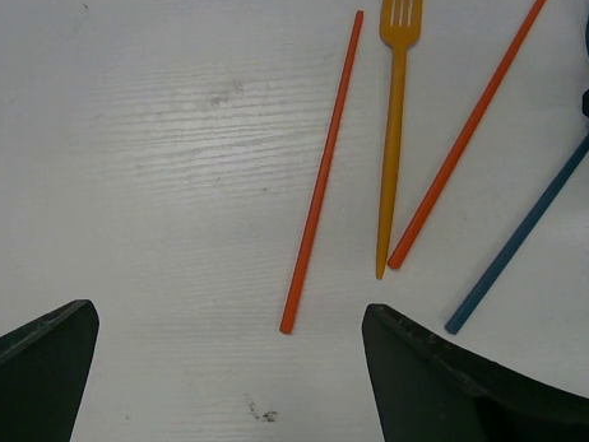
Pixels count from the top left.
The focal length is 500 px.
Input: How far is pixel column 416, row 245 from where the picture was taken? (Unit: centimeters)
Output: ~28.5 cm
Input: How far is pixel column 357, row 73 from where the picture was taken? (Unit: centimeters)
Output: ~29.4 cm
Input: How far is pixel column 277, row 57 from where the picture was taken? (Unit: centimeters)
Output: ~29.6 cm
